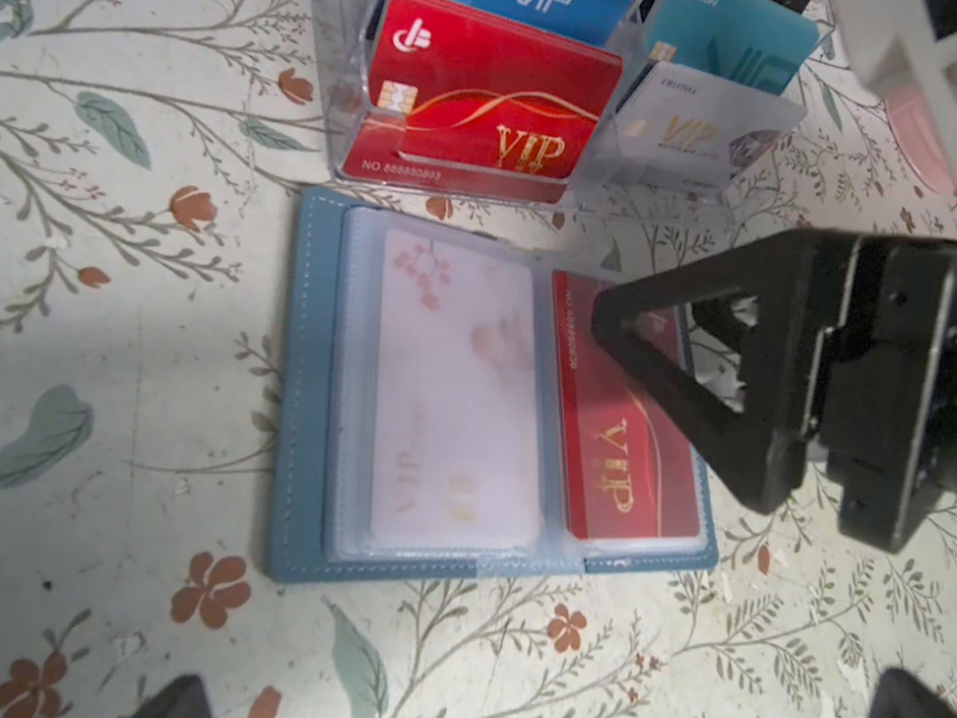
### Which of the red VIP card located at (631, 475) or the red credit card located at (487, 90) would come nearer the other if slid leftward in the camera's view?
the red VIP card

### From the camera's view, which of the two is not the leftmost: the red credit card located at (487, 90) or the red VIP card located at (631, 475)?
the red VIP card

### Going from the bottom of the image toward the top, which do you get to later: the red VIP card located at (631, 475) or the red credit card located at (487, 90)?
the red credit card

